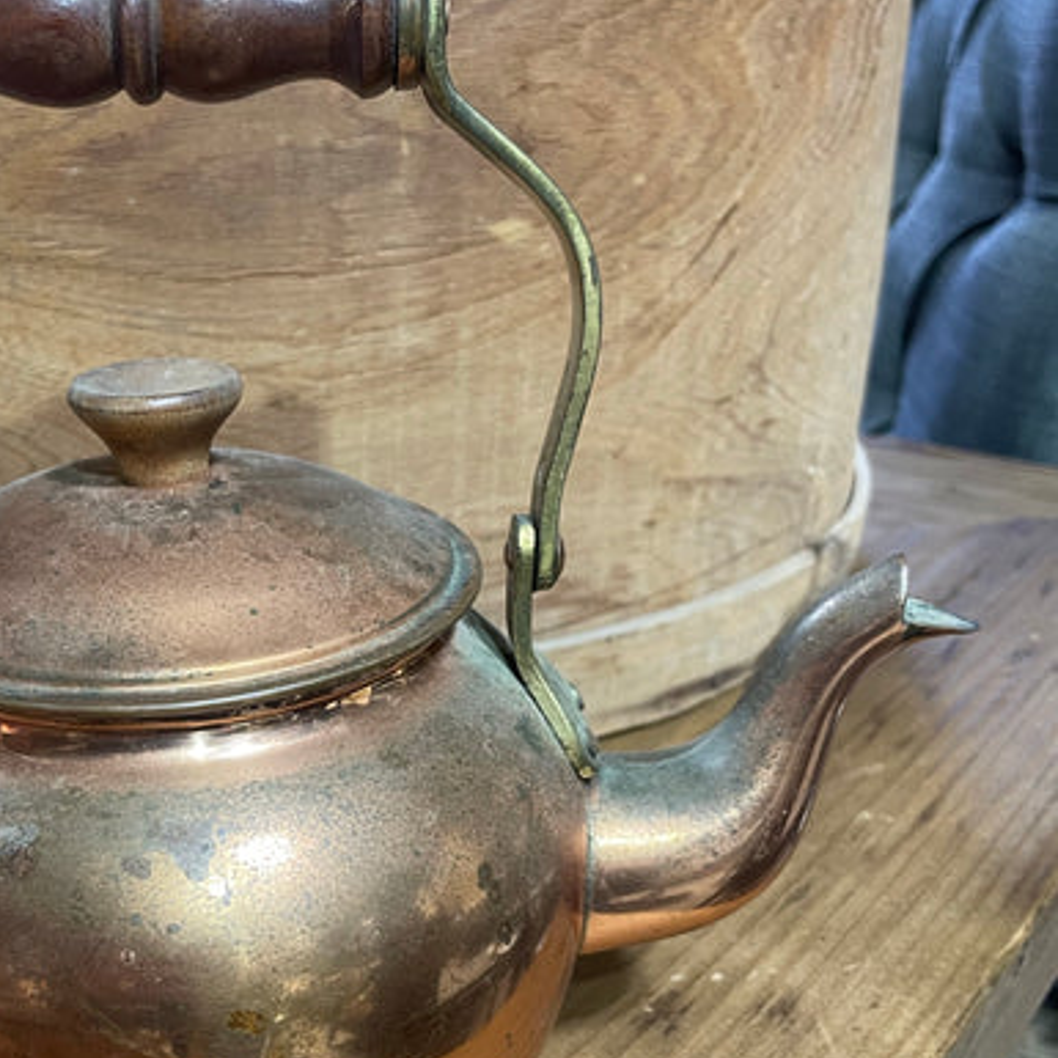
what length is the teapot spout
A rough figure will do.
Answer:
96 millimeters.
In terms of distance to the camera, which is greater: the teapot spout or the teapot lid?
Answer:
The teapot spout.
